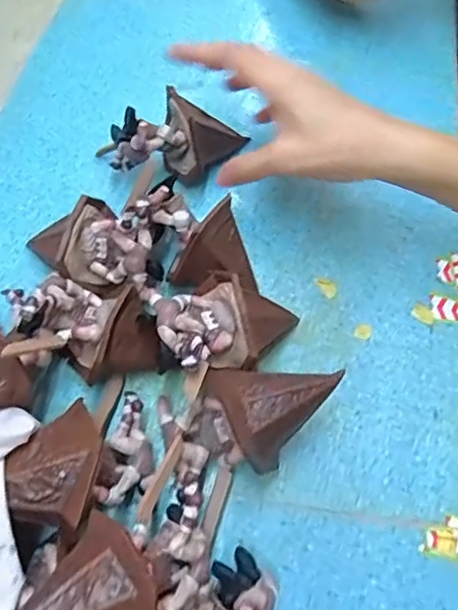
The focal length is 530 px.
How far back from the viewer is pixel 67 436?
0.281 metres

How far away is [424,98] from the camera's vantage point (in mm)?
452

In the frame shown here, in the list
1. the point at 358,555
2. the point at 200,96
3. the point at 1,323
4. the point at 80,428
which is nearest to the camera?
the point at 80,428

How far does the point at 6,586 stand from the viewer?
0.823 ft

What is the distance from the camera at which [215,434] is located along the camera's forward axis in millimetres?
308

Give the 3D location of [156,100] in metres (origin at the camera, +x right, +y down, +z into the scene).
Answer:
(-0.060, -0.170, 0.425)

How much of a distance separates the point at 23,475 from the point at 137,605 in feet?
0.267

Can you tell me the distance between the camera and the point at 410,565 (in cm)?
31.6

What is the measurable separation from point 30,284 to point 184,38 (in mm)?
261

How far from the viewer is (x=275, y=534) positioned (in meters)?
0.319

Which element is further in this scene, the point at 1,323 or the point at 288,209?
the point at 288,209

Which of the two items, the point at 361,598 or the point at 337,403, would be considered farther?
the point at 337,403

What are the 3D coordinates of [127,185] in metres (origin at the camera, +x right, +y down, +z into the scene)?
(-0.078, -0.092, 0.399)

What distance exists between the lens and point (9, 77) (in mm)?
434

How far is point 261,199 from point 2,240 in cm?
19.6

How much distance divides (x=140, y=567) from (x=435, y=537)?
17.5 cm

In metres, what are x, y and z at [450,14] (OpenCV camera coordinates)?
(0.190, -0.250, 0.450)

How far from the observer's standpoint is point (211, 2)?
18.62 inches

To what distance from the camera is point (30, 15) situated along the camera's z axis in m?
0.461

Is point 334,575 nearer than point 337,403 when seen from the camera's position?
Yes

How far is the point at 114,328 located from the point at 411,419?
191 millimetres

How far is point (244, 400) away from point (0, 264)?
208mm

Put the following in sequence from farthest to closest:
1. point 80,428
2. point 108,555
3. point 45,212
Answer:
1. point 45,212
2. point 80,428
3. point 108,555
